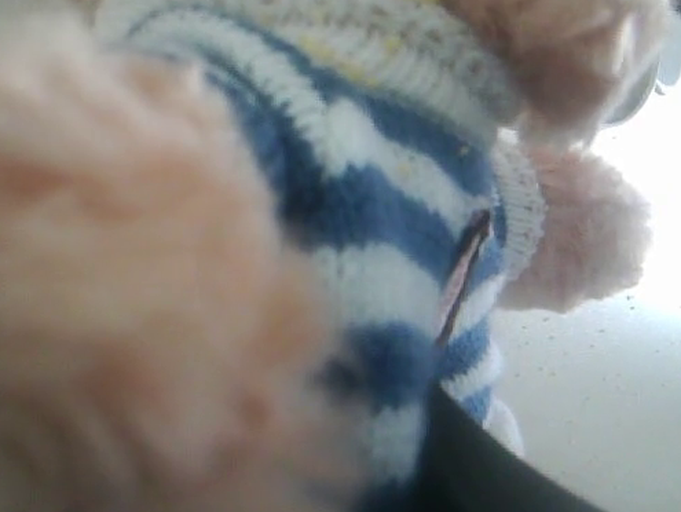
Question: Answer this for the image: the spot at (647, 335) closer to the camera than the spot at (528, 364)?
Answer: No.

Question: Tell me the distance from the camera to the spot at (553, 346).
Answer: 15.5 inches.

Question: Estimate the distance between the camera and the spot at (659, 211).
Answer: 18.5 inches.

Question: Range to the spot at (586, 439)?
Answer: 16.5 inches.

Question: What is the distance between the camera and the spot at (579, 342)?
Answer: 15.8 inches.

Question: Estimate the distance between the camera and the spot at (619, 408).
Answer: 17.0 inches.

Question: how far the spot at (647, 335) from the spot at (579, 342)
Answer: 2.9 inches.

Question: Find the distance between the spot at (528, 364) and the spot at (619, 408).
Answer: 3.5 inches.

